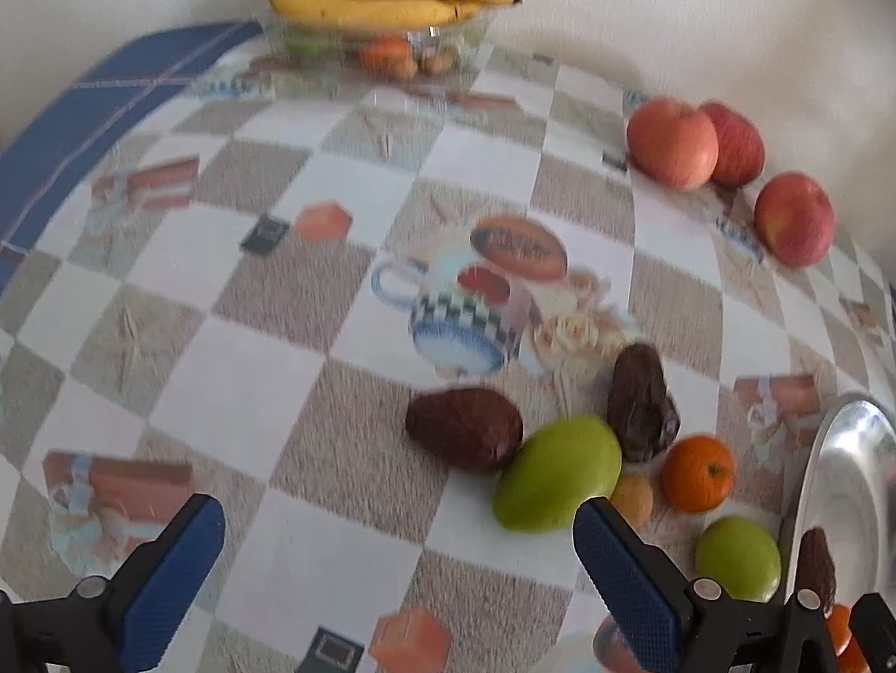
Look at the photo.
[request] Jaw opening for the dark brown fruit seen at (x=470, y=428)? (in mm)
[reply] To grasp the dark brown fruit seen at (x=470, y=428), the gripper must open about 31 millimeters.
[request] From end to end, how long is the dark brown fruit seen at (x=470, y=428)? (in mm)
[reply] The estimate for the length of the dark brown fruit seen at (x=470, y=428) is 45 millimeters.
